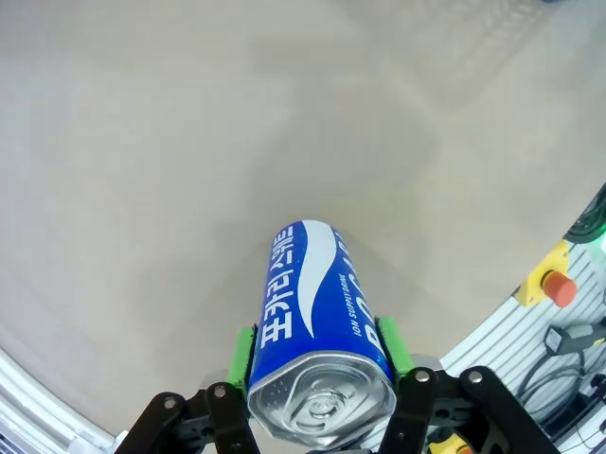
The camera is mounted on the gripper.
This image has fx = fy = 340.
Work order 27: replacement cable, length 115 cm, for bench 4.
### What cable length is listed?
The listed cable length is 115 cm.

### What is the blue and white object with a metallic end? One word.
Can

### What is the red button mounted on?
A yellow base

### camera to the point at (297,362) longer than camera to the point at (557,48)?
no

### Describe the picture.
A robot gripper with green pads holds a blue and white drink can above a plain beige-grey surface, with a red button on a yellow base and some cables off to the right.

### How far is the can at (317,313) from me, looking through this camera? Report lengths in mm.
120 mm.

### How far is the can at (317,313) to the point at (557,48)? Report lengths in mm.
It comes to 291 mm.

